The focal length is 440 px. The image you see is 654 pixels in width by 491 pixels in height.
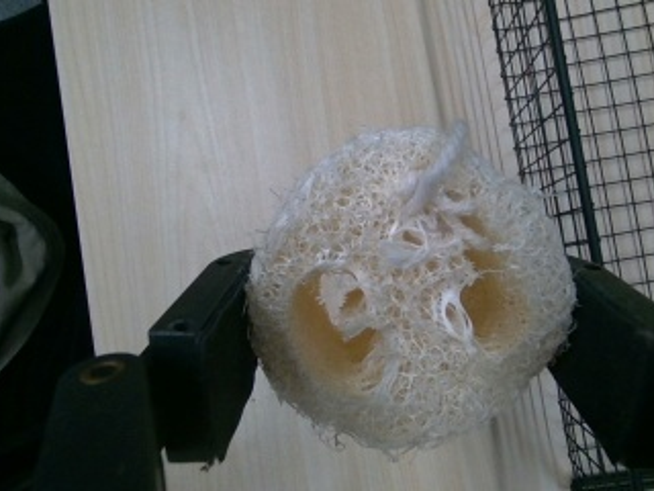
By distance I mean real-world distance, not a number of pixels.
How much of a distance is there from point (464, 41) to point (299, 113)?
0.10m

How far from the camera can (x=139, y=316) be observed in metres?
0.25

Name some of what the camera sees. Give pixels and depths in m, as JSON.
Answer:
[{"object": "loofah", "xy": [405, 293], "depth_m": 0.072}]

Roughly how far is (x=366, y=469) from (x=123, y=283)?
0.549ft

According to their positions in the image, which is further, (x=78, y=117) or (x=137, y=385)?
(x=78, y=117)

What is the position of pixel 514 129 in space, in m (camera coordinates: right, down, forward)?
(0.099, -0.061, 0.228)

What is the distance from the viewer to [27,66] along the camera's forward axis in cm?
34.8

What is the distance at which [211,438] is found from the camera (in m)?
0.07

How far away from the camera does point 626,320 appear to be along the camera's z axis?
0.07 metres

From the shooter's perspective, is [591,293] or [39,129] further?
[39,129]

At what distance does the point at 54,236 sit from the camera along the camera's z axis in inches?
14.48

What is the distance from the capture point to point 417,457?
229mm

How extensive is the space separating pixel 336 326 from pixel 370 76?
0.20 meters

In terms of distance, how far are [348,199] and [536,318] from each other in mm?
38

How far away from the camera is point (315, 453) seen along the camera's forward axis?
0.776 feet

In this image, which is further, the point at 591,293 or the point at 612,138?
the point at 612,138

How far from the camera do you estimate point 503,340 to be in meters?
0.07

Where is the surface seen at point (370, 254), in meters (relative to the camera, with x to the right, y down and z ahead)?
(0.007, 0.001, 0.072)
